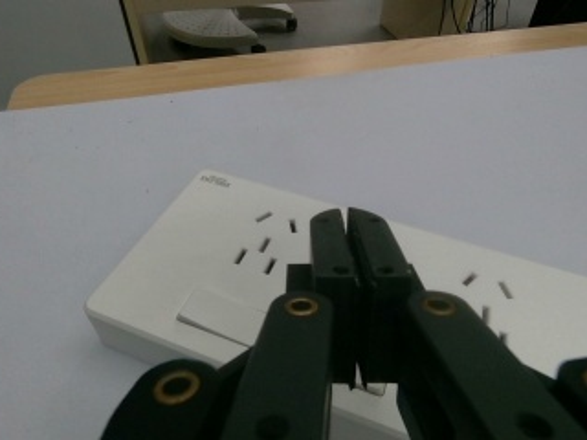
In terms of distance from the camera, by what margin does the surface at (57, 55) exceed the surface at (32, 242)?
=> About 980 millimeters.
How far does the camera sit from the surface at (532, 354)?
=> About 133 millimeters.
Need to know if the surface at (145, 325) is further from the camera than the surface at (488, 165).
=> No.
